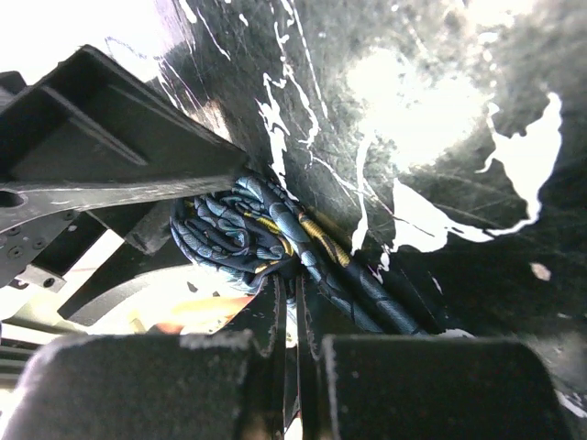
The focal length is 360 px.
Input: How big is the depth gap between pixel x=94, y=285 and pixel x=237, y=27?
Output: About 4.5in.
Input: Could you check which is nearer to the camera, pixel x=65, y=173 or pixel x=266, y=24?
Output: Should be pixel x=266, y=24.
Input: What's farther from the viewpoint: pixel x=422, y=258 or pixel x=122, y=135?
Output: Pixel x=122, y=135, it's more distant.
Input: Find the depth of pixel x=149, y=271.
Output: It's roughly 7.4in from the lens.
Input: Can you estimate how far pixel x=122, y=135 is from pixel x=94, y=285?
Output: My estimate is 3.9in.
